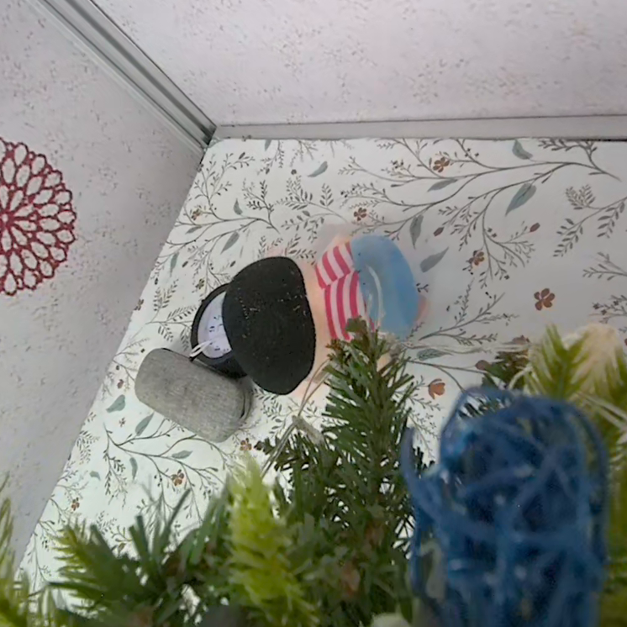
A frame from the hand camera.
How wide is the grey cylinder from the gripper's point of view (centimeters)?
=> 6.2 cm.
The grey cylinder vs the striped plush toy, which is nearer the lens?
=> The striped plush toy.
